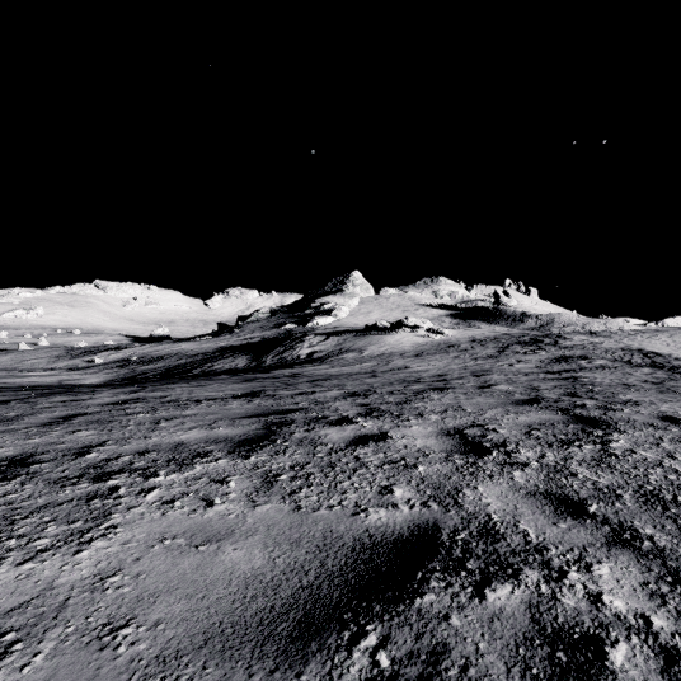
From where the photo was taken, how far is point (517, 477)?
303cm

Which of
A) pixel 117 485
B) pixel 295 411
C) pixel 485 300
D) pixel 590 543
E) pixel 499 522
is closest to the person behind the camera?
pixel 590 543

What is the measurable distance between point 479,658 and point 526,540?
3.06 feet

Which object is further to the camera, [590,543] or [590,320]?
[590,320]

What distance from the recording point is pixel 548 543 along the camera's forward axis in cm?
204

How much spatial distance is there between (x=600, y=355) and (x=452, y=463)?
20968 mm

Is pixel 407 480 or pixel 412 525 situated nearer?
pixel 412 525

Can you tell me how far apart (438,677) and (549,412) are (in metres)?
5.26

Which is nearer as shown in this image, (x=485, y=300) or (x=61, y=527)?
(x=61, y=527)

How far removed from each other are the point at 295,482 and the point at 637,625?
2.01 m

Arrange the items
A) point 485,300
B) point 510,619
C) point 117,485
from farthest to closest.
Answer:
point 485,300
point 117,485
point 510,619

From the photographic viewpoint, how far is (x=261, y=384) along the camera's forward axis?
10.8 meters

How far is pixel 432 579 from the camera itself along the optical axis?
171 cm

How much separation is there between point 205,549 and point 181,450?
75.7 inches

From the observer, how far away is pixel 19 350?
2189 inches

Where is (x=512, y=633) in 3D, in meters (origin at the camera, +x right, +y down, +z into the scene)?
(0.61, 1.03, 1.40)

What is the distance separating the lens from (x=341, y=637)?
1376 mm

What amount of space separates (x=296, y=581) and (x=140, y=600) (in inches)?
24.0

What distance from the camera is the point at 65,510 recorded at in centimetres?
238

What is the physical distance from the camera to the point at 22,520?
225 centimetres

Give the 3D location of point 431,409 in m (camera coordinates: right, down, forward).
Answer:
(1.34, 1.03, 5.94)

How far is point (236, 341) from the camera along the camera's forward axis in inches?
1952

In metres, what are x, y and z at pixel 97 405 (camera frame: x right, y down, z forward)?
(-3.89, 1.07, 6.50)
